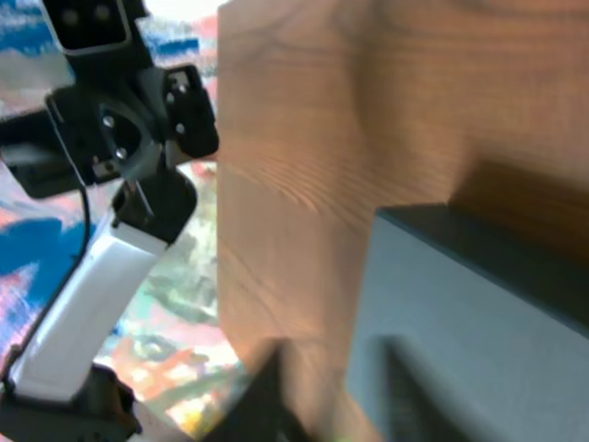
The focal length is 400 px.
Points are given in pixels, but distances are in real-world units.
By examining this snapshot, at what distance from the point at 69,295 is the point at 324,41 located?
1.343ft

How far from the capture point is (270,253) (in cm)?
73.8

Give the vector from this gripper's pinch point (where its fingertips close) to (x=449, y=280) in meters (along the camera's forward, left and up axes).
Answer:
(0.151, -0.091, -0.004)

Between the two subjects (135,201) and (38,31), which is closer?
(135,201)

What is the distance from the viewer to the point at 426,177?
36.9 centimetres

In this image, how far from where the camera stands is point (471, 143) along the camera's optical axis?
1.044 ft

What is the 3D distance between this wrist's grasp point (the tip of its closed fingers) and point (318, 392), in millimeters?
567

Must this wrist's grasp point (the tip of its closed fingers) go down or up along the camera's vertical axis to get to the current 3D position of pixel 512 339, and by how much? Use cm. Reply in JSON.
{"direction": "down", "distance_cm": 3.1}

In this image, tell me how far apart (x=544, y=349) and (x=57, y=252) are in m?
1.258

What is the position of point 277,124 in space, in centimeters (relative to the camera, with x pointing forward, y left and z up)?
(66.2, 2.6, 15.9)

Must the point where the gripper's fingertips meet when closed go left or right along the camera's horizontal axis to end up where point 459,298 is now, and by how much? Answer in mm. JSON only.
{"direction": "right", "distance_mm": 95}

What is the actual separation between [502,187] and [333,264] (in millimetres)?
282

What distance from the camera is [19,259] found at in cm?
114.1

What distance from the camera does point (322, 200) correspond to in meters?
0.552

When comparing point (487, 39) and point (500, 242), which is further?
point (487, 39)

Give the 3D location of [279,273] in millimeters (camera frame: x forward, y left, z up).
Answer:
(709, 25, -92)

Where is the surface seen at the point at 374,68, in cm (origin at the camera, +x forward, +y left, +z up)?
(42.4, -8.8, 16.6)

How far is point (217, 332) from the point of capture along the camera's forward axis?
4.706ft

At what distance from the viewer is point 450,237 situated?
10.56 inches

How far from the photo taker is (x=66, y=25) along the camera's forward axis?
24.8 cm

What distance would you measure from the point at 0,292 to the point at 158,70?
1.168m

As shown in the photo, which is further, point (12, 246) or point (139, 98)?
point (12, 246)

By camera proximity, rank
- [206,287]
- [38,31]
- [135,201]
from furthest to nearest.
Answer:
[206,287] > [38,31] > [135,201]

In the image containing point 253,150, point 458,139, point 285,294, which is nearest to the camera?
point 458,139

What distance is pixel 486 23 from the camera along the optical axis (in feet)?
0.971

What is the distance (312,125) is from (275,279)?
29.9cm

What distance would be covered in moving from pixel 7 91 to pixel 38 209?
0.300m
